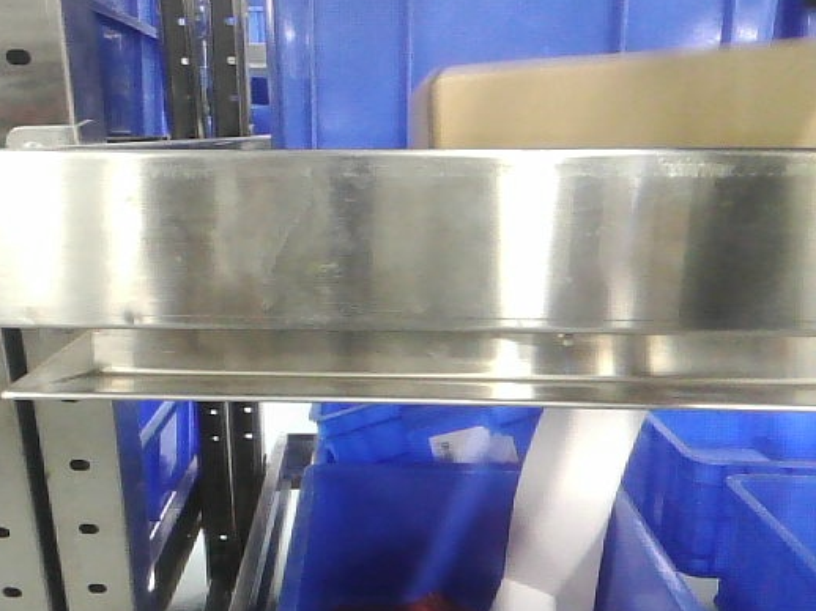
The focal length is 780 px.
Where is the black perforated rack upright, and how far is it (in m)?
(205, 21), 1.014 m
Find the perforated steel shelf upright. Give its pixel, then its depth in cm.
(41, 512), 51.0 cm
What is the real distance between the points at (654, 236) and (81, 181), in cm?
21.7
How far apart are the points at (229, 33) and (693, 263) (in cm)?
88.2
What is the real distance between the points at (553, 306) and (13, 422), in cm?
33.7
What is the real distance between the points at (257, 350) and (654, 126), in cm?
19.1
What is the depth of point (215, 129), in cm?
107.7
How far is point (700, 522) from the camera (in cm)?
97.6
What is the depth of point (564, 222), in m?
0.29
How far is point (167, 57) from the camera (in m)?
1.05
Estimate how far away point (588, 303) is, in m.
0.30
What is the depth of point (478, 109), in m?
0.33
